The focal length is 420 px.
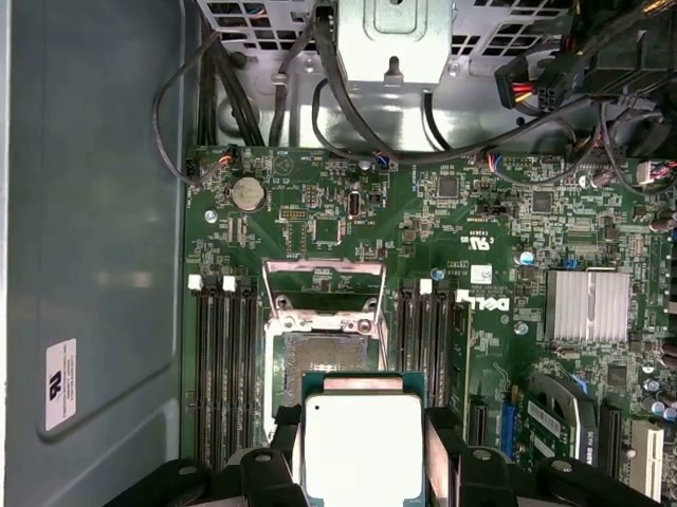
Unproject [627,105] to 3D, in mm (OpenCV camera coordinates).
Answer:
(153, -82, 219)

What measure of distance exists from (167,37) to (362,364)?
0.220 meters

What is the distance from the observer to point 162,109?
0.741 ft

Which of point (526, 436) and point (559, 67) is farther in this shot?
point (526, 436)

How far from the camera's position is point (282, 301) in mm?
262

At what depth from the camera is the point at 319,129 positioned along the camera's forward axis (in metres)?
0.272

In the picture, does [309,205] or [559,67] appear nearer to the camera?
[559,67]

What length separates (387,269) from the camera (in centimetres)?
26.2

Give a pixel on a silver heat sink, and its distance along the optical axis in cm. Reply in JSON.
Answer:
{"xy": [589, 305], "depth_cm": 24.7}

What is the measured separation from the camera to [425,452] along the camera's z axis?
0.141m

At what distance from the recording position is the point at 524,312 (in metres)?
0.259

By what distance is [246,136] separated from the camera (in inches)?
10.60

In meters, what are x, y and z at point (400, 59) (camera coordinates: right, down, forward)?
(0.026, -0.085, 0.176)

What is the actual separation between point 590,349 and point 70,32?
30.6cm

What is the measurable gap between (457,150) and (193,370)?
0.211m

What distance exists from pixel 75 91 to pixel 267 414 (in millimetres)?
199

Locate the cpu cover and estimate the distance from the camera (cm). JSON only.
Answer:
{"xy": [323, 284], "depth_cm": 26.0}

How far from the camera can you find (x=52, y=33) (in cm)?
13.2

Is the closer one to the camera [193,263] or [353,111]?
[353,111]
